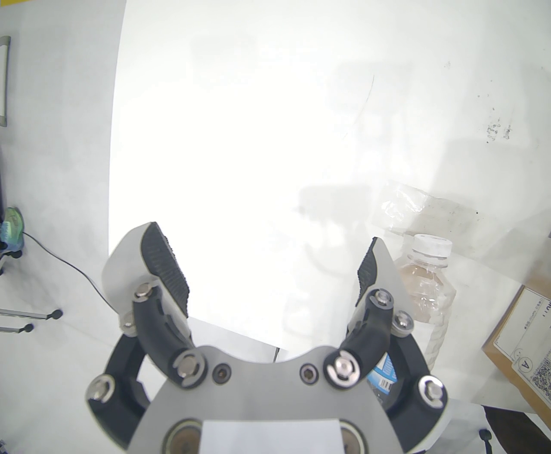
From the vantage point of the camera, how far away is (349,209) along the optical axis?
0.214 m

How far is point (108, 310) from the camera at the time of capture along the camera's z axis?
116.1 cm

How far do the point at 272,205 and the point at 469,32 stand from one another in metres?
0.245

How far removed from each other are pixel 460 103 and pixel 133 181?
0.363 m

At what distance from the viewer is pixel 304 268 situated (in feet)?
0.788

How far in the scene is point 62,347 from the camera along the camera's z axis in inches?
53.21

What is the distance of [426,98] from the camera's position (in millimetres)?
177

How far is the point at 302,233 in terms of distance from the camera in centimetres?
23.1

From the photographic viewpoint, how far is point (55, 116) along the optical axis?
38.26 inches

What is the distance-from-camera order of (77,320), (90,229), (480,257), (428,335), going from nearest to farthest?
1. (428,335)
2. (480,257)
3. (90,229)
4. (77,320)

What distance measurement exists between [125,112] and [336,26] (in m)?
0.246

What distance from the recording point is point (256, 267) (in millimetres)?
252

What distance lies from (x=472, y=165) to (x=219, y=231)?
0.270 m

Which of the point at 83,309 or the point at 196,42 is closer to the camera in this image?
the point at 196,42

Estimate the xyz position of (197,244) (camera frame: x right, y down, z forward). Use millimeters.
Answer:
(-89, 20, 260)

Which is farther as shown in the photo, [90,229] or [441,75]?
[90,229]

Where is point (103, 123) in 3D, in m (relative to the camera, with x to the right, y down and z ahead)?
(-0.784, -0.501, 0.926)

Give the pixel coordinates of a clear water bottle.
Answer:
[423,275]
